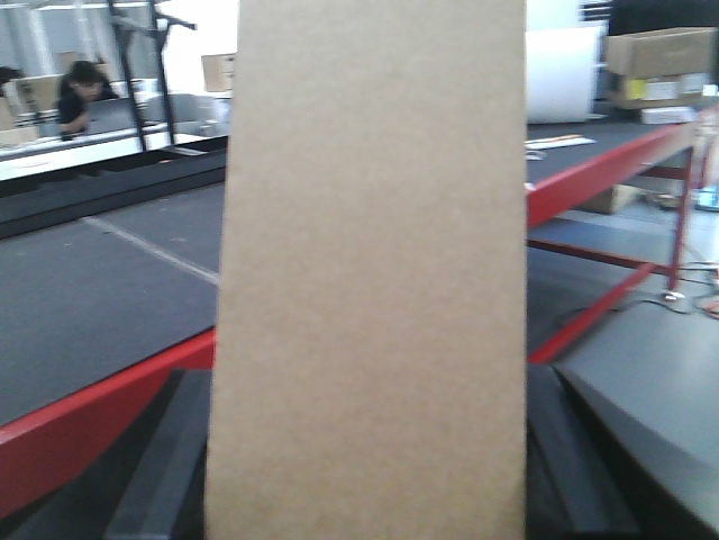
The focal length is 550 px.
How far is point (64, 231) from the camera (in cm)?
136.2
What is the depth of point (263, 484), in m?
0.08
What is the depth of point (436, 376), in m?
0.09
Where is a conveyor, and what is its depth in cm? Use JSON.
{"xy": [100, 280], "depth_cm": 103.6}
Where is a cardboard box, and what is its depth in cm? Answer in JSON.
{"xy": [376, 226], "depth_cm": 8.7}
